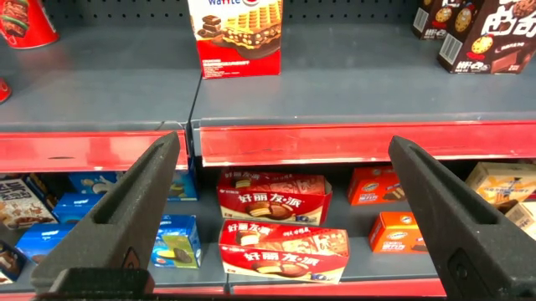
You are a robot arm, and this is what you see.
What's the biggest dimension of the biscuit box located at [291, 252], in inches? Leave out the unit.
9
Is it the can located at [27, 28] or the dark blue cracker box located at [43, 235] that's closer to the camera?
can
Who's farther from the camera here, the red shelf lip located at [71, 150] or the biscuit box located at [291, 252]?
biscuit box
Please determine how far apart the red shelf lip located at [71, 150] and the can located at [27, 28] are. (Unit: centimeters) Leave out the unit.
25
